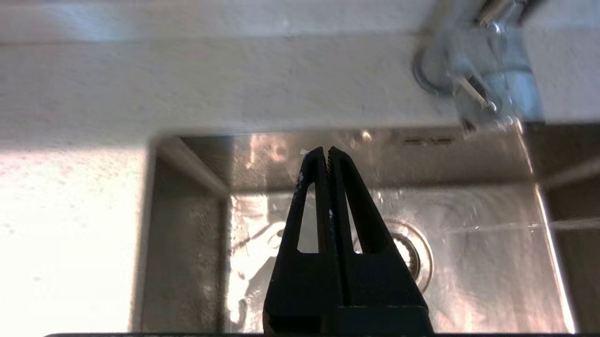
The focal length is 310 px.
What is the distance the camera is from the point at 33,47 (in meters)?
0.287

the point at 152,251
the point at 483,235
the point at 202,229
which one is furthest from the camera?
the point at 483,235

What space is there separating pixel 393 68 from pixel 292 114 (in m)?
0.105

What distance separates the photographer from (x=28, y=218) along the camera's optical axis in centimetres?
25.1

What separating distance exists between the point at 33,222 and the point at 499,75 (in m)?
0.370

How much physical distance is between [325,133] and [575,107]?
243mm

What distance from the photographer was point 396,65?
28.7 cm

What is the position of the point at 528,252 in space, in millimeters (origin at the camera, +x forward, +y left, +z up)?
(451, -340, -119)

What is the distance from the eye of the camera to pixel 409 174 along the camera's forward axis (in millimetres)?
376

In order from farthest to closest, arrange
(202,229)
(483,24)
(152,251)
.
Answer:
(202,229) → (152,251) → (483,24)

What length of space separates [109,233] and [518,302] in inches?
20.62

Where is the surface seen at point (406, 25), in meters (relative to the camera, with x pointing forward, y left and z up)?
(0.280, -0.098, 0.137)

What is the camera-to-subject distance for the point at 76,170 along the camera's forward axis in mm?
261

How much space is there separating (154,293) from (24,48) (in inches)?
10.34

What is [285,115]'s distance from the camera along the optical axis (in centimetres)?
27.8

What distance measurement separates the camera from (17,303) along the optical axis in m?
0.235

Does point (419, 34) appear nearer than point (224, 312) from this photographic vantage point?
Yes

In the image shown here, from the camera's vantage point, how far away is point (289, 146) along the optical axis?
305mm

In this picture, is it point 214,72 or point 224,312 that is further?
point 224,312

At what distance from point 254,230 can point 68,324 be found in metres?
0.243

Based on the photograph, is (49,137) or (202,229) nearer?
(49,137)

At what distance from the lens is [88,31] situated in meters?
0.275

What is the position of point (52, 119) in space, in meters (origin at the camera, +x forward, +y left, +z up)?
(0.273, 0.225, 0.050)
